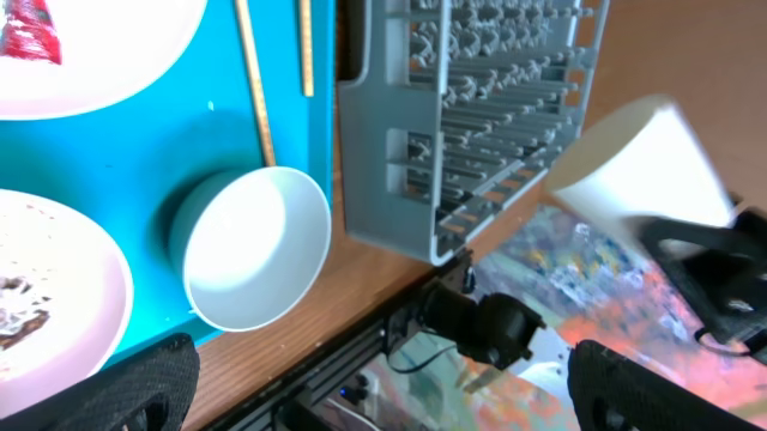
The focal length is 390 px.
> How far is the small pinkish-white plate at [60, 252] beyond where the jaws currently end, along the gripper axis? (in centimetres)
about 9.9 centimetres
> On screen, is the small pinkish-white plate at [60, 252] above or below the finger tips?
above
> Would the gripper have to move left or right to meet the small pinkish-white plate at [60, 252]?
left
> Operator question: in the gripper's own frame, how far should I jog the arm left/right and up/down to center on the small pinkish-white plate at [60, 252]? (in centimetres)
left by 16.6 centimetres / down by 3.1 centimetres
